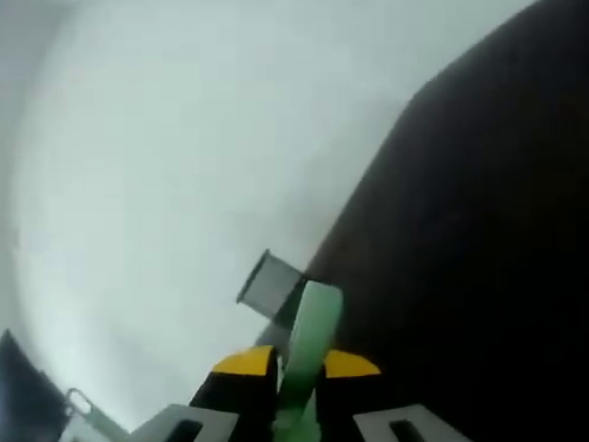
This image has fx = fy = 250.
Measure pixel [197, 351] to the green dustpan handle at [299, 397], straight line. [inches]

approximately 31.7 inches

Can you tell how far the green dustpan handle at [299, 397] is from the camera? [inches]

approximately 3.0 inches

Give the depth of pixel [125, 231] relative to the camera. [inches]

approximately 25.2 inches

